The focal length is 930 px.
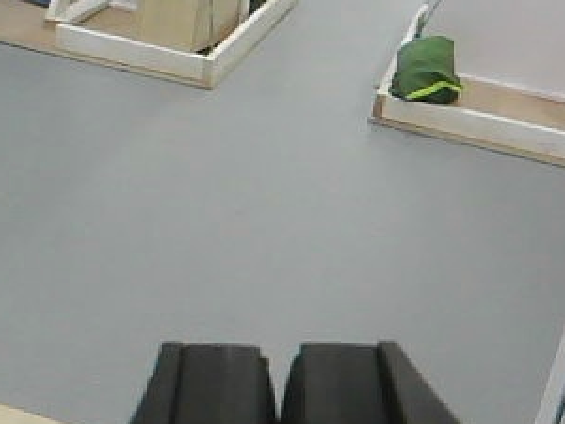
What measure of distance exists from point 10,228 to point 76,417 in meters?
0.625

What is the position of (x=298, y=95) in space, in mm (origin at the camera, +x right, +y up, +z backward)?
(48, 373, -2942)

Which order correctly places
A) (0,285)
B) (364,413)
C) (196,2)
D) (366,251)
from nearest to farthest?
1. (364,413)
2. (0,285)
3. (366,251)
4. (196,2)

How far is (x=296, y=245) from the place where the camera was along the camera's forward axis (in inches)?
82.86

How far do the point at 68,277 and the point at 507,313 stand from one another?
35.83 inches

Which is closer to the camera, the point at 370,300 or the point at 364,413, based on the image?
the point at 364,413

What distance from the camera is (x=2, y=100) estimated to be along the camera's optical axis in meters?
2.616

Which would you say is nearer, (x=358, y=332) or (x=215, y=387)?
(x=215, y=387)

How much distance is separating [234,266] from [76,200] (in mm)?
436

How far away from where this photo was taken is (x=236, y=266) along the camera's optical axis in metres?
1.992

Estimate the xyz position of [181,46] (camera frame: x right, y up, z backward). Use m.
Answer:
(-0.328, 0.537, -2.978)

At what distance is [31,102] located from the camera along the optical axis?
8.617 feet

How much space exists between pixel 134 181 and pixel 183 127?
38.0 cm

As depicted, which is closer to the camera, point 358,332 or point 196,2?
point 358,332

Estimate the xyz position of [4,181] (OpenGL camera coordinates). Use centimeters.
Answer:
(-65.8, 7.2, -219.9)

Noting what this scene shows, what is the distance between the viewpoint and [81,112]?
102.95 inches

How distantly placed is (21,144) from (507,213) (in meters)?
1.259

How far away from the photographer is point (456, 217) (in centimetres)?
232.9

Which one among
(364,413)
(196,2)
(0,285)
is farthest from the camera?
(196,2)

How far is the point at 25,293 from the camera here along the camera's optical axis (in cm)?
181.6

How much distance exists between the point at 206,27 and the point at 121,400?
1718 millimetres

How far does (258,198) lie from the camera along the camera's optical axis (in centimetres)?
228.0

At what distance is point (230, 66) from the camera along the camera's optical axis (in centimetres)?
307.8
